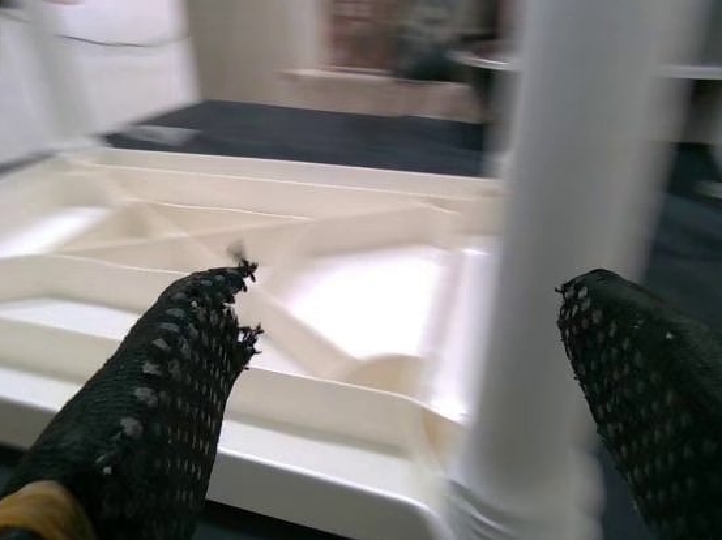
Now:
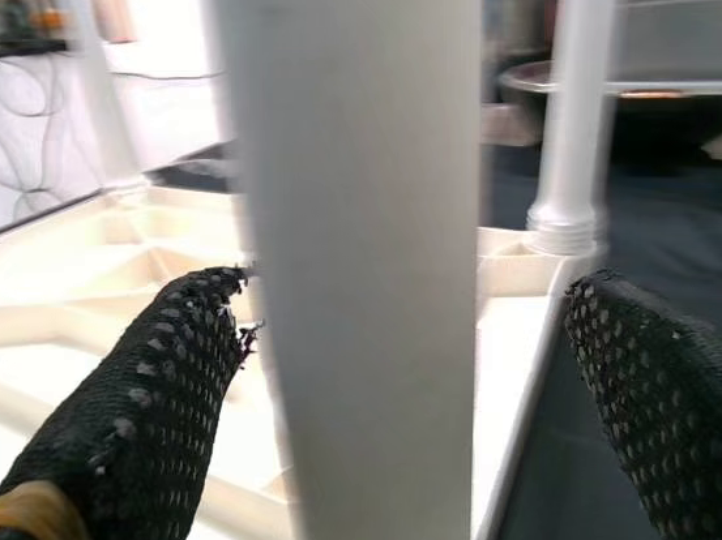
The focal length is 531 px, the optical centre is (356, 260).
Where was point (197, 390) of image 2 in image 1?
on the gripper
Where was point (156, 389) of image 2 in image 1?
on the gripper
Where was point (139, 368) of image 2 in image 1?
on the gripper
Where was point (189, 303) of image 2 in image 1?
on the gripper
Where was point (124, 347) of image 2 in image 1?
on the gripper
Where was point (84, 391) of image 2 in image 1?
on the gripper
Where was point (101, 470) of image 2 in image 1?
on the gripper
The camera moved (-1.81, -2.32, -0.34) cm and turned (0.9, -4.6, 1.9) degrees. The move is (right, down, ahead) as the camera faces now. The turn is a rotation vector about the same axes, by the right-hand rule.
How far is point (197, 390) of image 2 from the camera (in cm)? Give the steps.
Same point in image 1: it moves with the camera, so can't triangulate
Estimated depth: about 7.5 cm
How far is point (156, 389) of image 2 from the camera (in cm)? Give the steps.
Same point in image 1: it moves with the camera, so can't triangulate
Estimated depth: about 6.5 cm
